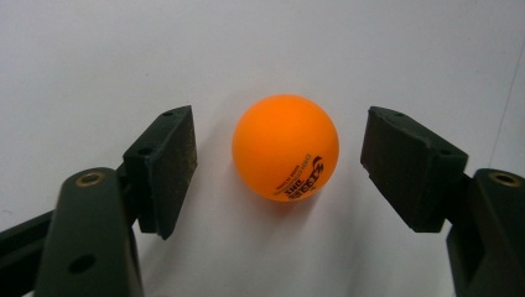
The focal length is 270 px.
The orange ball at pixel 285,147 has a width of 0.036 meters.
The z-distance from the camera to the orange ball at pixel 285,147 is 0.084 meters.
